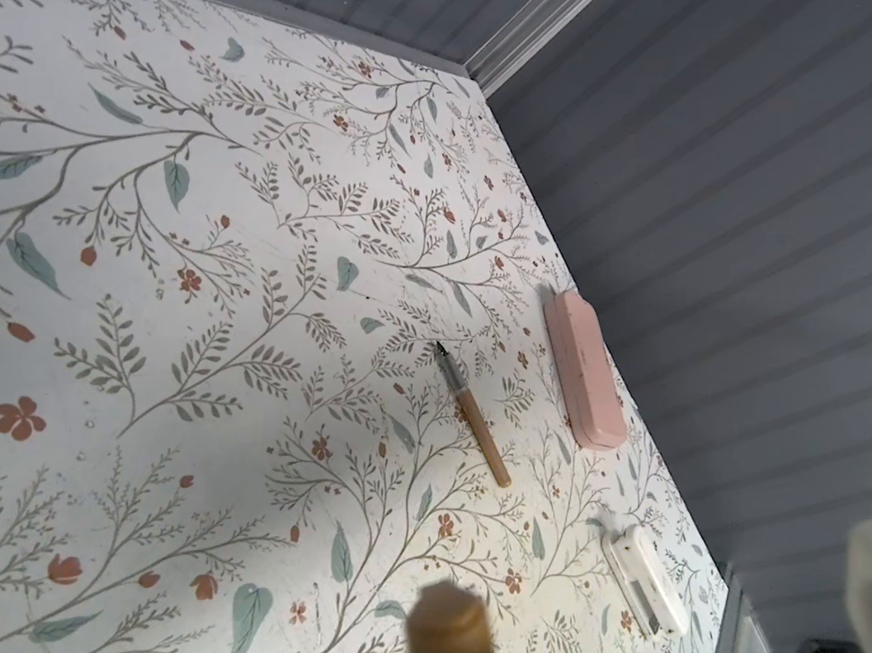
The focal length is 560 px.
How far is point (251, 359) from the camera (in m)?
0.314
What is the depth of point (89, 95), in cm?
29.8
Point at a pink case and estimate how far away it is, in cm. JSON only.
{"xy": [595, 408], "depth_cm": 56.1}
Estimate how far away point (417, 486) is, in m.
0.375
